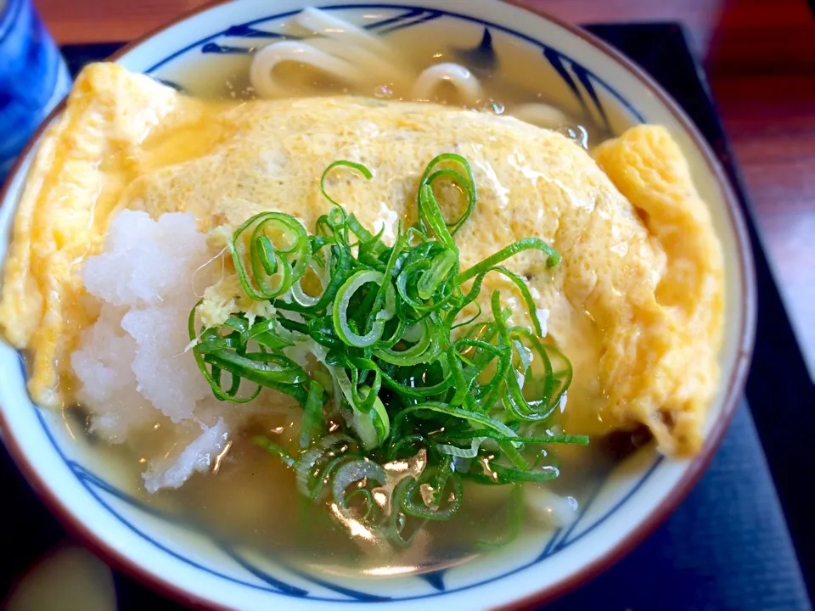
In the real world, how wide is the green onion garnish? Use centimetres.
8.8 centimeters
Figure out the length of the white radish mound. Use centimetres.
6.3 centimeters
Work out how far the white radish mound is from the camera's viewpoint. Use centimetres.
21.4 centimeters
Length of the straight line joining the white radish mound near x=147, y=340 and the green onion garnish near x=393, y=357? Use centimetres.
5.6 centimeters
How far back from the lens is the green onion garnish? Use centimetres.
20.6 centimeters
